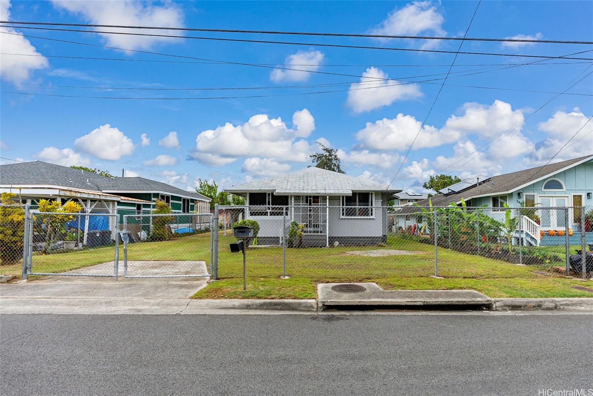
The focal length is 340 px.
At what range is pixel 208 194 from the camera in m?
41.4

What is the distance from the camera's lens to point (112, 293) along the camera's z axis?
7.21m

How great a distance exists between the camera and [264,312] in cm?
609

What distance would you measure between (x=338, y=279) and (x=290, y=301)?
2.34 metres

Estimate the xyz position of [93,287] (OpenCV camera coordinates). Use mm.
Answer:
(-4635, 2044, 7684)

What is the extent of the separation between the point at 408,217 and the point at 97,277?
26144 mm

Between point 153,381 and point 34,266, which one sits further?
point 34,266

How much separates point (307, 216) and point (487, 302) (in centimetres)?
1242

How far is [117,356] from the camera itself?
159 inches

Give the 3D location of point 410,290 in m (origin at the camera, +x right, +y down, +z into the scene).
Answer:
(2.41, 1.96, 7.11)

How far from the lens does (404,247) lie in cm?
1658

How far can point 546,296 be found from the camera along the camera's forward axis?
6684 mm

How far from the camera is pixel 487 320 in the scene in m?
5.63

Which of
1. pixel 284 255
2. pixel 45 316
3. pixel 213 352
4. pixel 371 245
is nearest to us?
pixel 213 352

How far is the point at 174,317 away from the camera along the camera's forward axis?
568 cm

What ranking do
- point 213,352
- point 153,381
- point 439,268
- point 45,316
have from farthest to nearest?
point 439,268
point 45,316
point 213,352
point 153,381

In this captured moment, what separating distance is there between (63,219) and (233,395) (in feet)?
47.5

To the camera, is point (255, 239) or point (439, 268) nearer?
point (439, 268)

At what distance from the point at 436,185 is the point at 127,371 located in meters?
57.9

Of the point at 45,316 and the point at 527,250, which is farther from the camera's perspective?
the point at 527,250

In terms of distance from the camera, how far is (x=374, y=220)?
1814 cm

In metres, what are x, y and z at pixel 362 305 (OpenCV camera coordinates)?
(1.23, 2.01, 6.29)

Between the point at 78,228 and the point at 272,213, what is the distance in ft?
31.7
